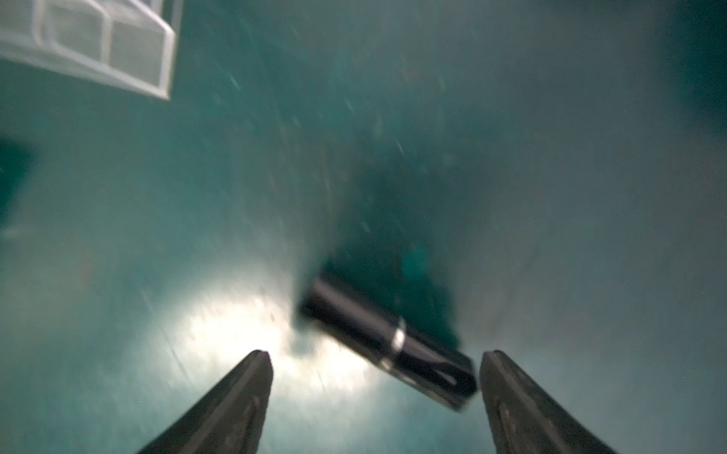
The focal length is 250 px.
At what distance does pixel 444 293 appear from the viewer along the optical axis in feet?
0.38

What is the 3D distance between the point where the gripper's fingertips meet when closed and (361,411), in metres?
0.04

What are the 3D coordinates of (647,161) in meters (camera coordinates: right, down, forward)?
(0.122, -0.025, 0.112)

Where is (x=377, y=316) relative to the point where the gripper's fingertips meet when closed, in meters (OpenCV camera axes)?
(0.002, -0.014, 0.011)

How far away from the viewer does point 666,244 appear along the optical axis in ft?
0.38

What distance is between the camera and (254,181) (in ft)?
0.36

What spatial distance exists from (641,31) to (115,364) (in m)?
0.27

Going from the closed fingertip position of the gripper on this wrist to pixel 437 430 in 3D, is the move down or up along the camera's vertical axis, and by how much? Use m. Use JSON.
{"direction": "down", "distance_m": 0.043}

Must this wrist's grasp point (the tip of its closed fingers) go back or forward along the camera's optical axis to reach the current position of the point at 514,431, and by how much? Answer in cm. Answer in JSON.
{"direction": "back", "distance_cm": 1.7}

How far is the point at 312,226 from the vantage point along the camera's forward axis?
0.11 metres

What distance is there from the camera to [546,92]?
0.353ft

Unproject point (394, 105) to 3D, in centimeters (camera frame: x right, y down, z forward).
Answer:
(1.0, -4.5, 10.7)

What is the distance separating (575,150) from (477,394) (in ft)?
0.37

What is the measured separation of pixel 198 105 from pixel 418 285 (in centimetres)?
11.7

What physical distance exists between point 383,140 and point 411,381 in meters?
0.09

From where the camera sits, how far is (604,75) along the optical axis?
10.8 cm

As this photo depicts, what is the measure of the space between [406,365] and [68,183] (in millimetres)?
157

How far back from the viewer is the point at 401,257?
11.4cm

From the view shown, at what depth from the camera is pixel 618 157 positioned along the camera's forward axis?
0.366 ft

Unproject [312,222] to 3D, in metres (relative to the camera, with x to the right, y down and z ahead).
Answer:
(-0.026, 0.000, 0.111)

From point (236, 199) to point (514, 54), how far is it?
0.13 metres

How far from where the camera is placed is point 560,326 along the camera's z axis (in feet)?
0.39
